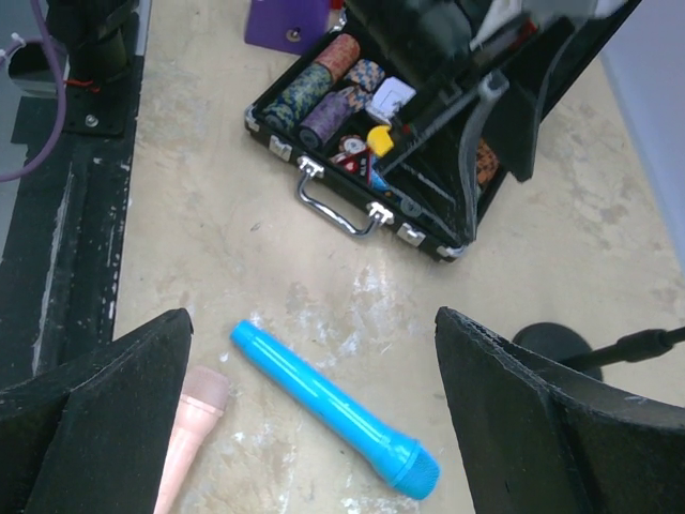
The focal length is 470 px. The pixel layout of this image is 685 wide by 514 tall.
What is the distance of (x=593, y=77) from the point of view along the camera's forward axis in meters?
0.76

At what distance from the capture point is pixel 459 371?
0.13 metres

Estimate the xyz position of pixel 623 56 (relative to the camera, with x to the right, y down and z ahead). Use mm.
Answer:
(462, -331, 792)

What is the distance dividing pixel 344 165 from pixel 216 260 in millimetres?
190

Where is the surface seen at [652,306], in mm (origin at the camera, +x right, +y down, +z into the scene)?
(390, 63, 604)

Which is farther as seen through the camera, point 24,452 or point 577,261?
point 577,261

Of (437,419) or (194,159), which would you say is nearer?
(437,419)

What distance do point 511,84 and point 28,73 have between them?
53.3 cm

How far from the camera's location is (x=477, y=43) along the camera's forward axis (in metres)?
0.26

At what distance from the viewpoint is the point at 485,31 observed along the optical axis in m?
0.26

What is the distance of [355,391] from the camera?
475mm

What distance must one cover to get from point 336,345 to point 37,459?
431mm

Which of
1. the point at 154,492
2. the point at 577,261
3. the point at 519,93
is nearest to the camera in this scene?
the point at 154,492

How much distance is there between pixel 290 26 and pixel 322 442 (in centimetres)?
51.0

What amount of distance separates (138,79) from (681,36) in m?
0.76

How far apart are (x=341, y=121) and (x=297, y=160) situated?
0.08 metres

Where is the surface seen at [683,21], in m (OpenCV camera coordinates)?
(0.491, -0.339, 0.699)

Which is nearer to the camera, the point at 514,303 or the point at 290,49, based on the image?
the point at 514,303

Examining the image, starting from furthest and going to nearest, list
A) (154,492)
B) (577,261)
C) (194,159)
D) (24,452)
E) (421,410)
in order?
(577,261) > (194,159) > (421,410) > (154,492) > (24,452)

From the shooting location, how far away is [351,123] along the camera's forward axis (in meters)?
0.59

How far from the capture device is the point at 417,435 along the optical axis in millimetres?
472

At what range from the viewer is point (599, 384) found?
0.287 ft

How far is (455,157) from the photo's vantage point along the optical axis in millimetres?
276
